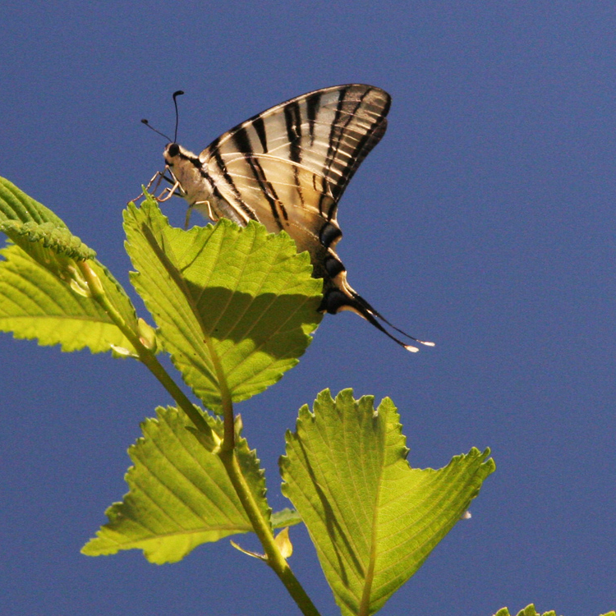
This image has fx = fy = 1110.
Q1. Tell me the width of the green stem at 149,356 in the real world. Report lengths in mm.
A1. 3 mm

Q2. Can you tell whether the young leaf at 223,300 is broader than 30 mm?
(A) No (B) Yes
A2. B

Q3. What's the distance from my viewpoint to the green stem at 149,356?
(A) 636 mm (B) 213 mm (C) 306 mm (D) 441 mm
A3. B

